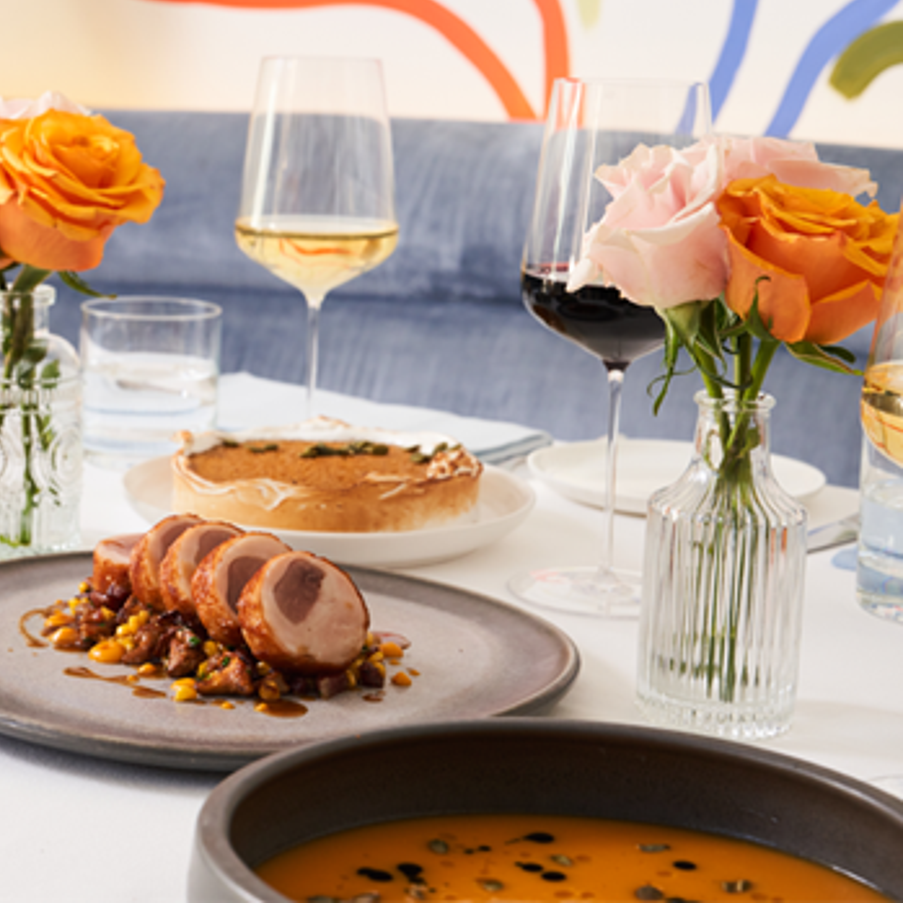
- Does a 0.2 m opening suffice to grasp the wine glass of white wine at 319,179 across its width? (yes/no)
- yes
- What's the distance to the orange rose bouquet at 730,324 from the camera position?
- 94.3 cm
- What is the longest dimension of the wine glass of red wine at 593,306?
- 23.8 cm
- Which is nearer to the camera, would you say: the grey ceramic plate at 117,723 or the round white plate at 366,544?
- the grey ceramic plate
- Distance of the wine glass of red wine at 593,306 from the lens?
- 109.6 cm
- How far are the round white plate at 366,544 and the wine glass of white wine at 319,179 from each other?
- 27.9 cm
